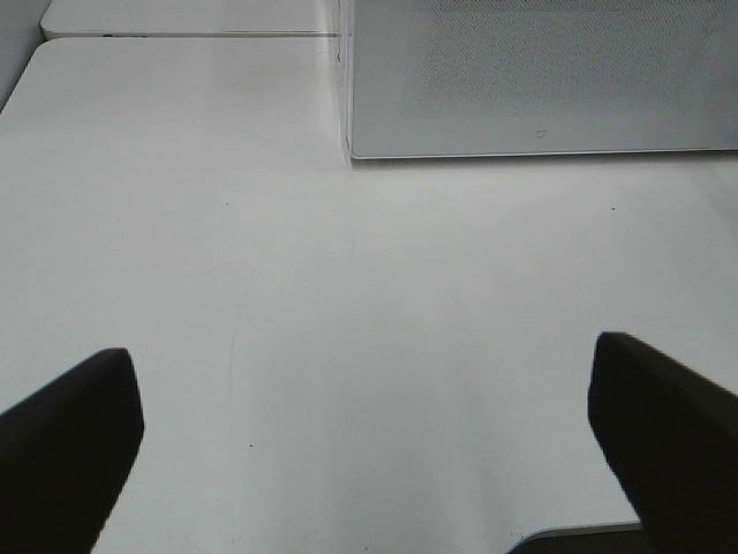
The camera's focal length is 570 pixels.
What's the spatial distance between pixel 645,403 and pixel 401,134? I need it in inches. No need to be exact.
Around 17in.
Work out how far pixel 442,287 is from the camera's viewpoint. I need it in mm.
It's 450mm away.
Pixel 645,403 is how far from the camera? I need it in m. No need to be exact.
About 0.10m.
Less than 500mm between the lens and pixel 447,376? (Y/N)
Y
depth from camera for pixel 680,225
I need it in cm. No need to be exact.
50cm.
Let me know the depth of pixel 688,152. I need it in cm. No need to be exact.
The depth is 57cm.
